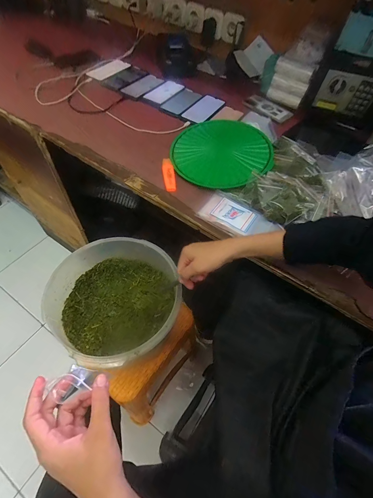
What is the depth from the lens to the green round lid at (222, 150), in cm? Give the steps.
Edges: (169, 154), (274, 154)
Physical size parallel to the image plane ≈ 26.2 cm
Size in the image = 274 - 169 = 105 px
Focal length ≈ 240 px
Depth = focal length · physical size / size in the image = 240 · 26.2 / 105 = 59.9 cm
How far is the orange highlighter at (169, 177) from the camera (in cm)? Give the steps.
Edges: (166, 158), (172, 192)
Physical size parallel to the image plane ≈ 8.2 cm
Size in the image = √((172 - 166)² + (192 - 158)²) = 35 px
Depth = focal length · physical size / size in the image = 240 · 8.2 / 35 = 56.2 cm
